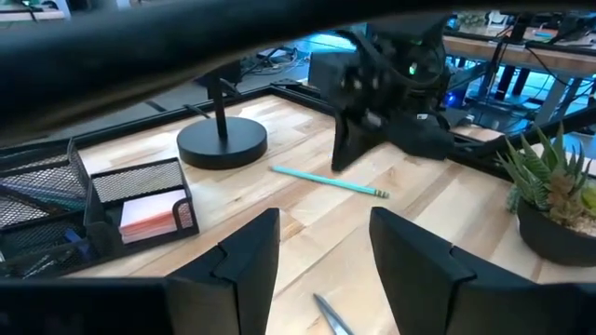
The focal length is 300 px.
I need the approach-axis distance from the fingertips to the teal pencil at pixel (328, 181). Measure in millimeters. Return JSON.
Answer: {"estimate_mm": 319}
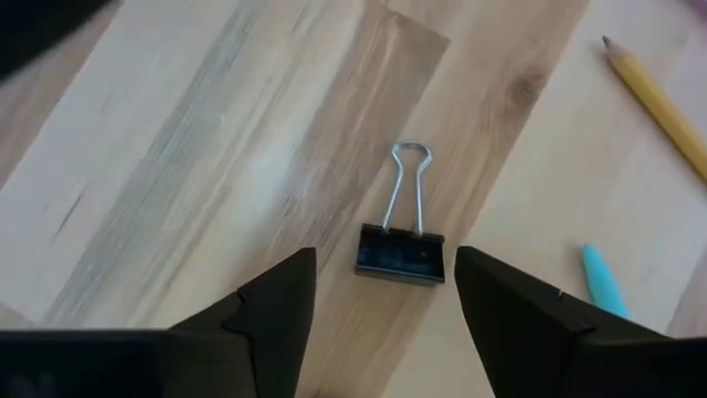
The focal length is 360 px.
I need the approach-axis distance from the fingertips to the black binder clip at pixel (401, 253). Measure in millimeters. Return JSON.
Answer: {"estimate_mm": 29}
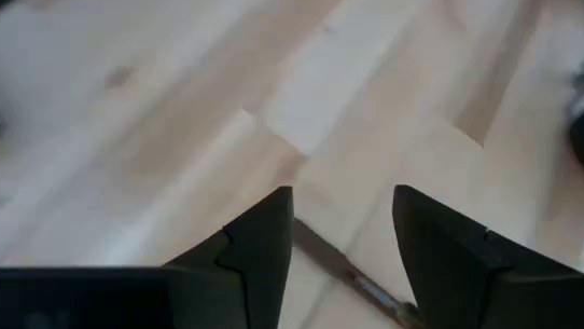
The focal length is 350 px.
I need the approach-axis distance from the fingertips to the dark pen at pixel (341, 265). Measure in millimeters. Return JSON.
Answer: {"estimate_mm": 43}
